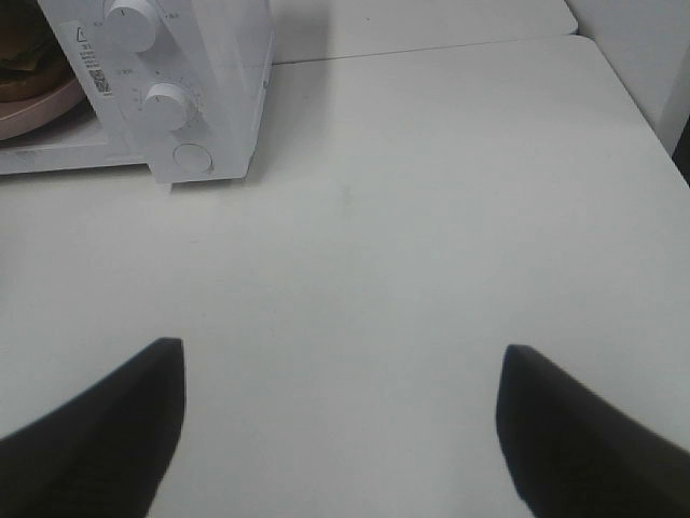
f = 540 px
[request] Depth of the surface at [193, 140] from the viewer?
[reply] Roughly 50.3 centimeters.
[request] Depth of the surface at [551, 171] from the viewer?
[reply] Roughly 50.6 centimeters.
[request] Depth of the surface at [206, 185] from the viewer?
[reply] Roughly 55.7 centimeters.
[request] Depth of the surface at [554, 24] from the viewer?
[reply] Roughly 67.6 centimeters.
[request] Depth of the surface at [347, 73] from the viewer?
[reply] Roughly 66.2 centimeters.
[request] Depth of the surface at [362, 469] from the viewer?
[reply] Roughly 34.4 centimeters.
